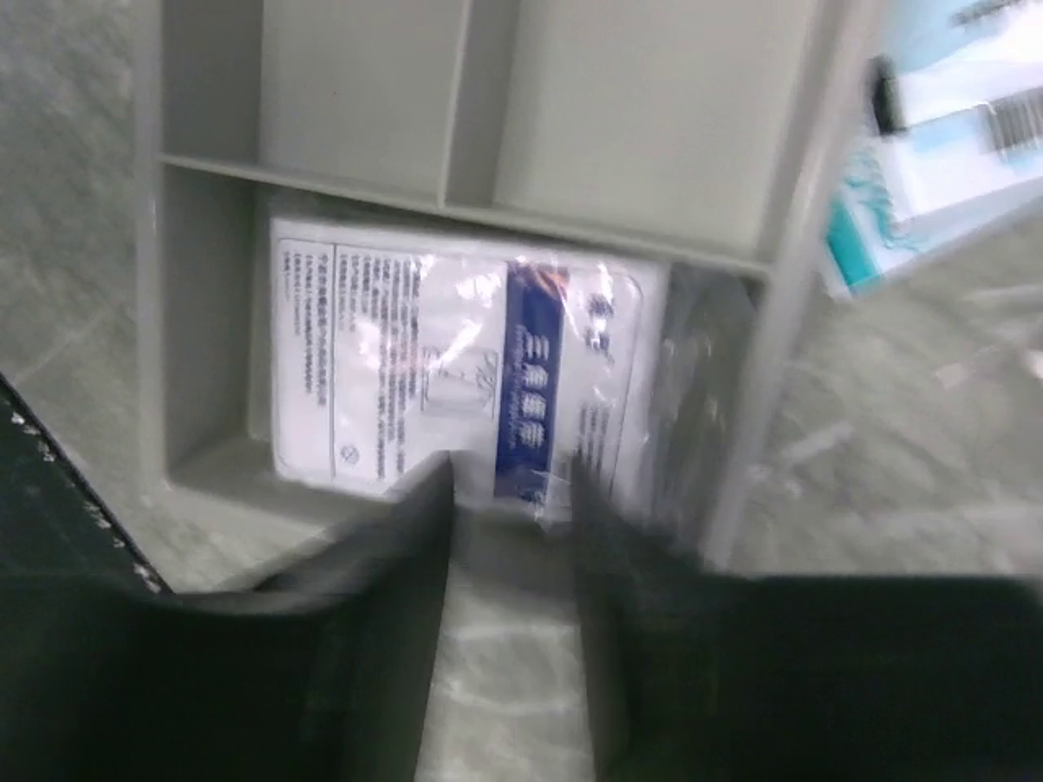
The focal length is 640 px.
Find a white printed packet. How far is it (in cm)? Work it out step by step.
Location: (501, 354)
Opposite edges: (274, 347), (650, 396)
Apparent span = sqrt((650 - 274)^2 + (396 - 347)^2) = 379 px
Real span: about 9.2 cm
Distance = focal length * real span / apparent span = 640 * 9.2 / 379 = 15.5 cm
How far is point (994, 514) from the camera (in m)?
0.155
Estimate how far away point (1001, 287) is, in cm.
14.1
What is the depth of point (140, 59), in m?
0.133
